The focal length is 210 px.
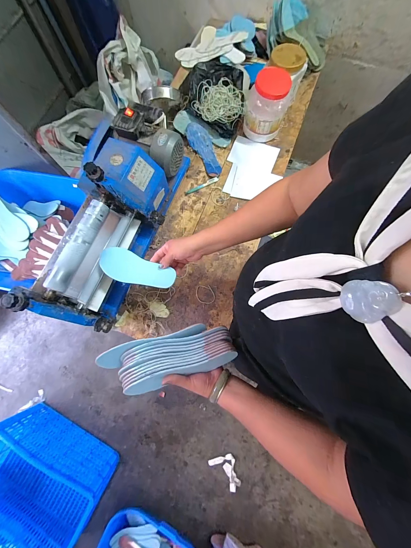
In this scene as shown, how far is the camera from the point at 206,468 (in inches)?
46.94

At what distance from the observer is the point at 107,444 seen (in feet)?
3.985

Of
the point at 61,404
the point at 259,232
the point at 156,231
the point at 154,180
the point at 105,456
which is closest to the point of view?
the point at 259,232

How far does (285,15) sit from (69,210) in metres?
1.234

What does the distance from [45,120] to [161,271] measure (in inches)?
63.02

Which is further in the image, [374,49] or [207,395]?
[374,49]

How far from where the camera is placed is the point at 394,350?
0.501 feet

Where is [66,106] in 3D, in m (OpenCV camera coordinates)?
(-0.960, -1.167, 1.387)

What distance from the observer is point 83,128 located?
1282 millimetres

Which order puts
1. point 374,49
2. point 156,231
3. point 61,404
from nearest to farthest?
1. point 156,231
2. point 374,49
3. point 61,404

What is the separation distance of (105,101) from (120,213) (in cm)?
74.8

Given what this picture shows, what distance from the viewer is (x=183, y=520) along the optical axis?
1.139 m

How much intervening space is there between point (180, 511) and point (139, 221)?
148.9cm

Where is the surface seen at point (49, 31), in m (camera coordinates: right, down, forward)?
(-0.913, -1.424, 1.150)

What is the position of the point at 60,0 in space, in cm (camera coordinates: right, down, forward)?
(-81.1, -152.8, 108.9)

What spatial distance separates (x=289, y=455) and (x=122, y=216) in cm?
65.7

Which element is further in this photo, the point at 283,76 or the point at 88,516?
the point at 88,516

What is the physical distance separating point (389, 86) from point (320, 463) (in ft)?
5.191

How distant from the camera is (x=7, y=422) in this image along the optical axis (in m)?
1.037

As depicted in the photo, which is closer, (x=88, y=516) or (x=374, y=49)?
(x=374, y=49)

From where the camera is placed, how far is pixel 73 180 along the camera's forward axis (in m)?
0.922

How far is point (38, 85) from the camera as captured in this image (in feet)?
3.948

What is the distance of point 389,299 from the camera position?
153 mm
